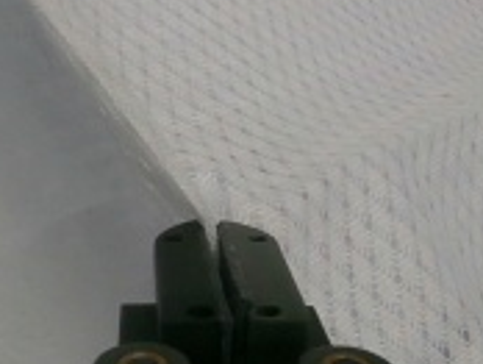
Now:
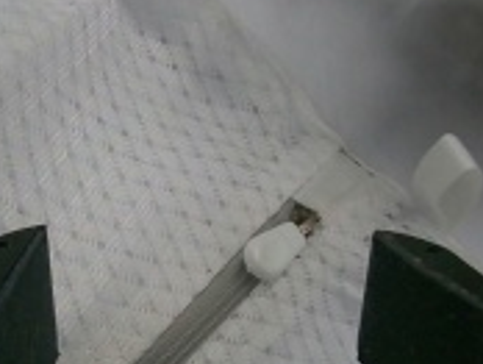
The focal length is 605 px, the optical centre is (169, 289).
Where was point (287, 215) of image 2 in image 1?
out of view
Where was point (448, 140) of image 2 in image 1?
out of view
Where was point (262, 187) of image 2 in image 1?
out of view
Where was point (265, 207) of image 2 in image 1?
out of view
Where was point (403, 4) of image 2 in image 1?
out of view
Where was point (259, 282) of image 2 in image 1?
out of view
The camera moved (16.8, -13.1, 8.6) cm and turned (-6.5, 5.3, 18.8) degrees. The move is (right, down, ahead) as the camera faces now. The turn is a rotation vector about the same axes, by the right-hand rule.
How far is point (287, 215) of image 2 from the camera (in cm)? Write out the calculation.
Same point in image 1: out of view, so can't triangulate
Depth by eye: about 16.6 cm
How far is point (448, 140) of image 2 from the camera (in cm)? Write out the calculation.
Same point in image 1: out of view, so can't triangulate
Depth by eye: about 13.9 cm
